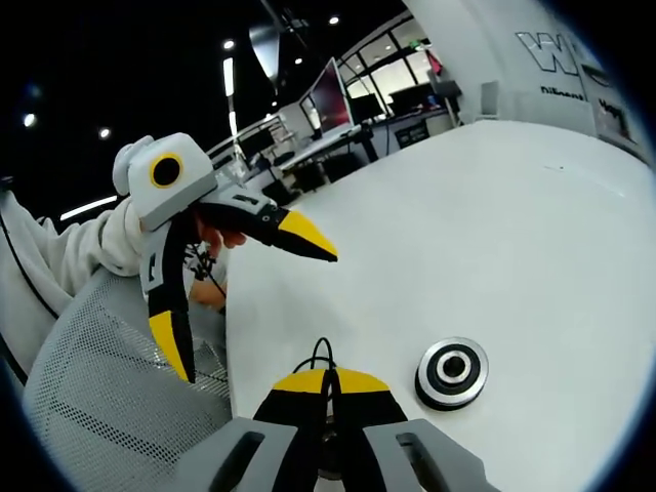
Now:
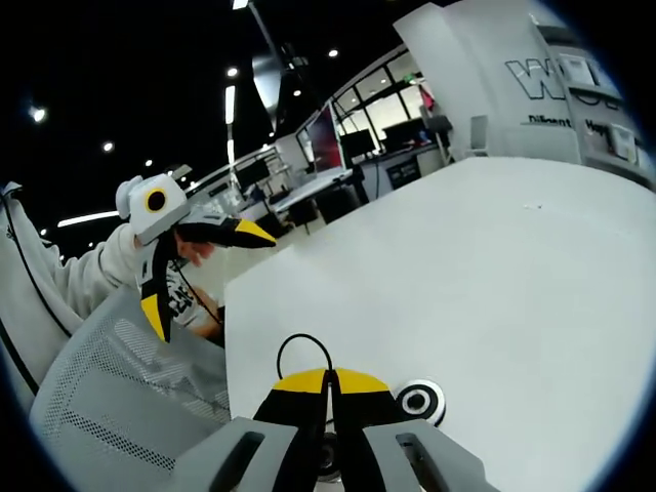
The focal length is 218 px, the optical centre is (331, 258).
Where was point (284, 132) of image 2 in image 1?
[287, 101]
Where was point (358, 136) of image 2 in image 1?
[364, 100]
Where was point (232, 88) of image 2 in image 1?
[229, 60]
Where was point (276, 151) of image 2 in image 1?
[280, 119]
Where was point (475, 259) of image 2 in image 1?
[499, 215]
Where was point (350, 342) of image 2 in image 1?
[363, 305]
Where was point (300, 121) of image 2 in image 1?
[304, 89]
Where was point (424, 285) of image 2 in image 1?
[446, 240]
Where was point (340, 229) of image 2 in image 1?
[348, 185]
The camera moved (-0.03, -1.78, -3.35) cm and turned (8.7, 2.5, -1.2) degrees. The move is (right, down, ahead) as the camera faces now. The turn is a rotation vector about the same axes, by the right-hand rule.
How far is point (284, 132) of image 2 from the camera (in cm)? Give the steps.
Same point in image 1: (287, 101)
Lens distortion: too large to triangulate
Estimated depth ≈ 443.0 cm
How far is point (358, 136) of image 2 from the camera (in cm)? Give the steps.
Same point in image 1: (364, 100)
Lens distortion: too large to triangulate
Estimated depth ≈ 227.3 cm
